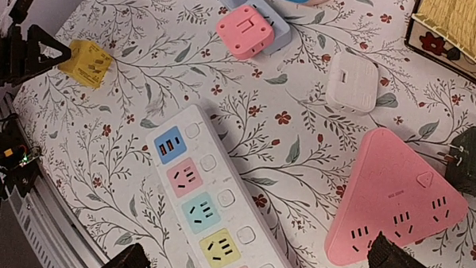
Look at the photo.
[request] Scanning the image from left to right, would you reach the pink triangular socket after or before the gripper?
[reply] after
[request] If this photo were printed and then turned round through a half circle, which side would the pink triangular socket be on, right or left?
[reply] left
